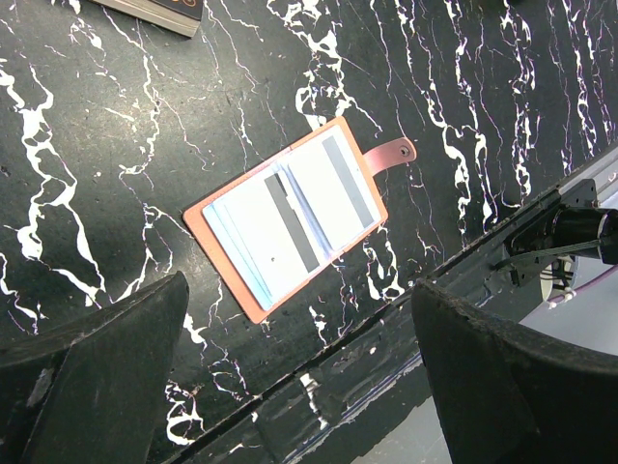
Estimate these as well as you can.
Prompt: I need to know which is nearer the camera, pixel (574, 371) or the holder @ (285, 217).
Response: pixel (574, 371)

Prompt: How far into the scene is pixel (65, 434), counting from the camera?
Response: 7.4 cm

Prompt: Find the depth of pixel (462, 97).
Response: 39.2 cm

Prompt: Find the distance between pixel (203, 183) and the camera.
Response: 27.3 cm

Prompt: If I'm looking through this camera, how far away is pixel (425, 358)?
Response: 13.0 cm

